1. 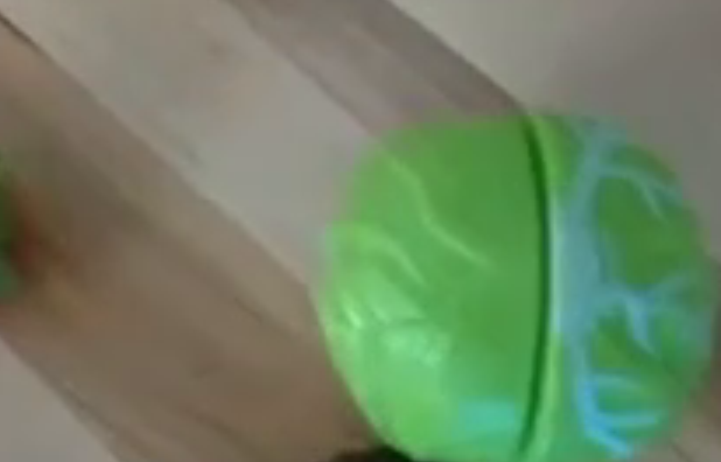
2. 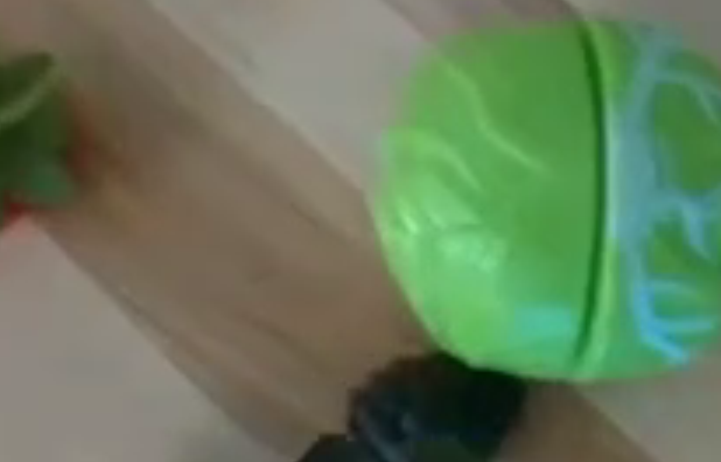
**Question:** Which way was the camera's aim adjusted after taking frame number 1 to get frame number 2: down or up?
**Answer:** down

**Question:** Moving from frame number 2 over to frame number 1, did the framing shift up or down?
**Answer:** up

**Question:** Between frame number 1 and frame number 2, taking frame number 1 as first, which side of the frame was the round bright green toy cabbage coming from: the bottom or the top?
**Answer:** the bottom

